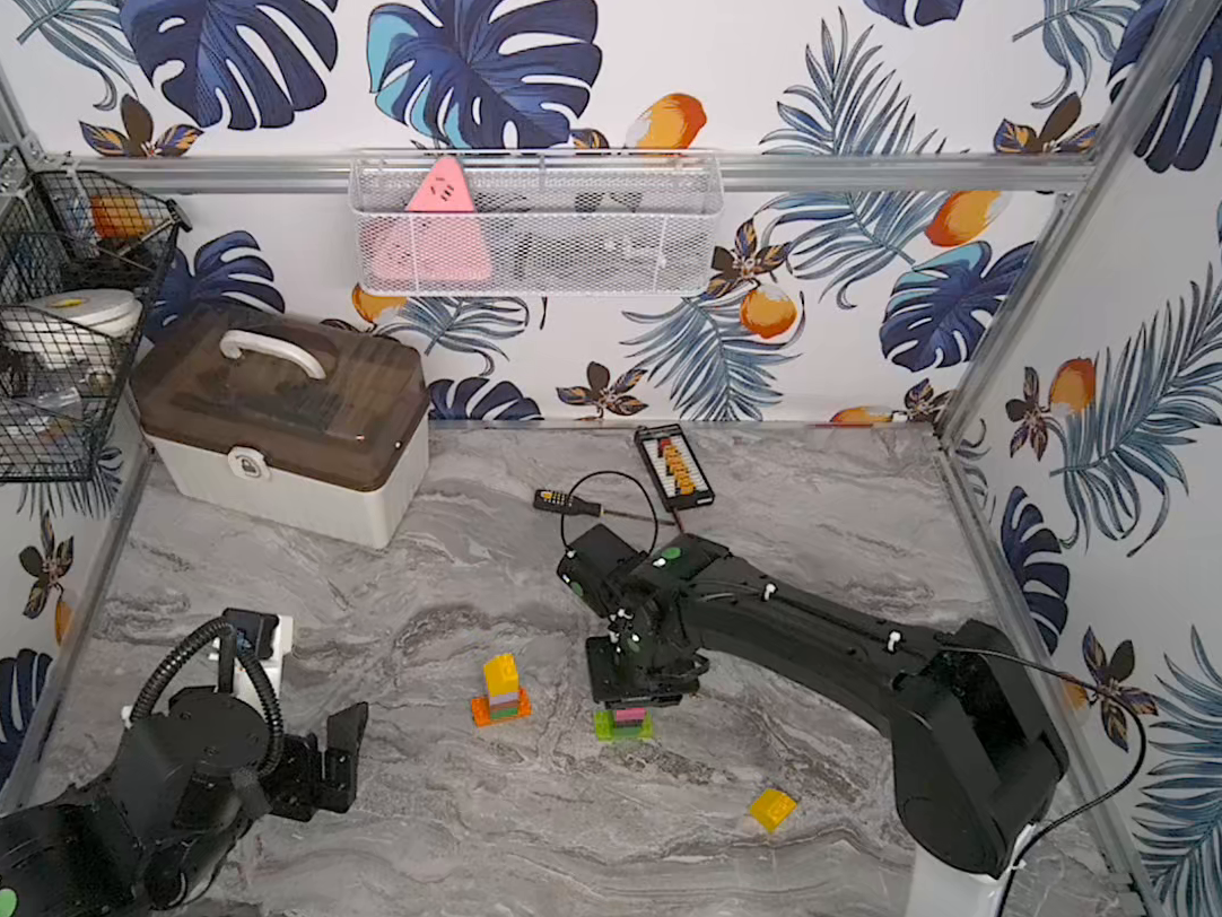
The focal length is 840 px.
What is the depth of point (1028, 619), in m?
1.09
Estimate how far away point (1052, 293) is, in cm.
105.8
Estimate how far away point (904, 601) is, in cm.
104.6
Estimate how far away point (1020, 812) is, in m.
0.50
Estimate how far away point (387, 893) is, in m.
0.83
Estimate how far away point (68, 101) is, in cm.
89.7
